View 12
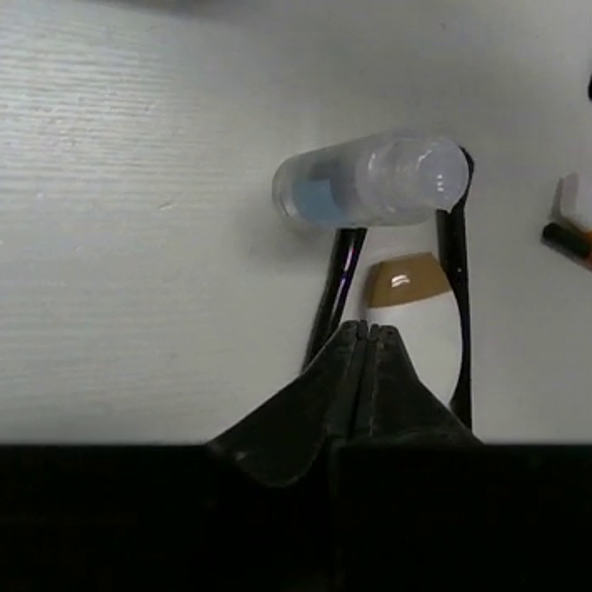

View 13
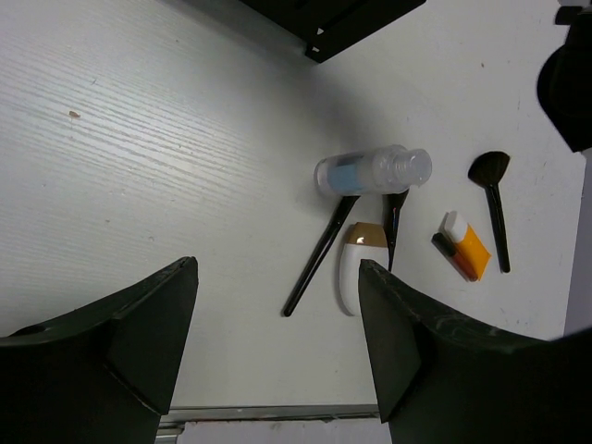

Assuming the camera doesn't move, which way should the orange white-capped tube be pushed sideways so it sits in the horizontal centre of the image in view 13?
left
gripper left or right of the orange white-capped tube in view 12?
left
